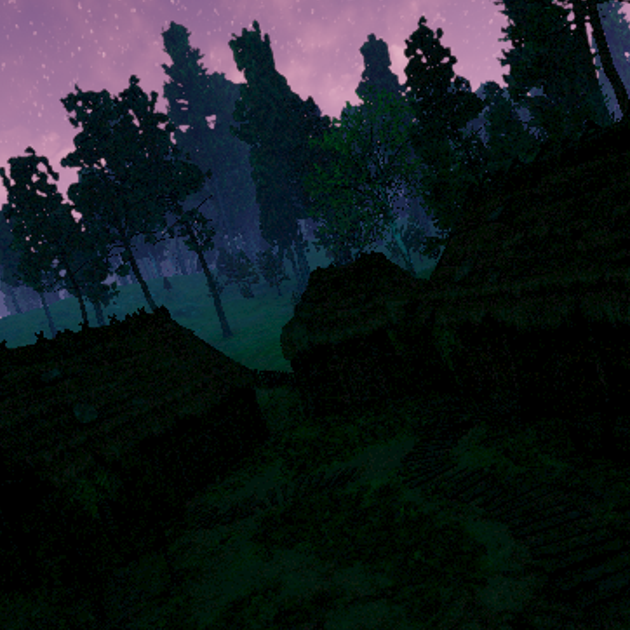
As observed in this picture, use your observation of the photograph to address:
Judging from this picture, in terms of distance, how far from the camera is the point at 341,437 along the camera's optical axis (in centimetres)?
2208

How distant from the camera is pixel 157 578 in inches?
633

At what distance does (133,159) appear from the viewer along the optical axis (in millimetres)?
76721

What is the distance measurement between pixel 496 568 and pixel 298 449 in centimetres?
1327

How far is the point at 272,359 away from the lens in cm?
5211

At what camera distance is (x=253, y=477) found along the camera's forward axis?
21.5 metres

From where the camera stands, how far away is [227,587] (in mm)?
13581

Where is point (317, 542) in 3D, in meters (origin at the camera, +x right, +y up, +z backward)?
(0.10, -5.71, -13.86)

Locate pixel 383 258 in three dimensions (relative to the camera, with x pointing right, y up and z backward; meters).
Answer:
(3.60, 2.85, -28.38)

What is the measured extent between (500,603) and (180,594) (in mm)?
8640

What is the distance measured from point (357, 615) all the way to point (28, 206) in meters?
72.2

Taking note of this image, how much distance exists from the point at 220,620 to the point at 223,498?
887 centimetres

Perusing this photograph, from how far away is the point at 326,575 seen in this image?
11.9m

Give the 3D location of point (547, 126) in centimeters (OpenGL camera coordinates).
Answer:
(1994, 1604, -4674)

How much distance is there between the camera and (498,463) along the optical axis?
566 inches

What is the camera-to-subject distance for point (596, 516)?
1055cm
